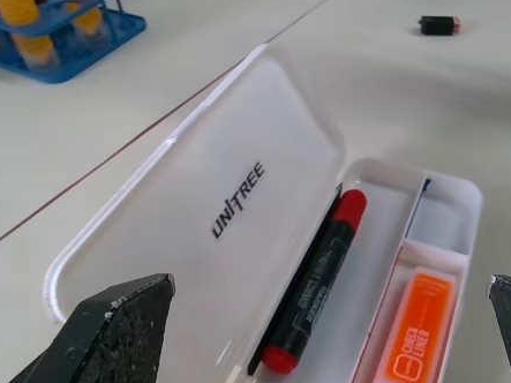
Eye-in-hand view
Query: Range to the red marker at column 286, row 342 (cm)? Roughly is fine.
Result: About 21 cm
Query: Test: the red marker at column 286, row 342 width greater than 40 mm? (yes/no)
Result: No
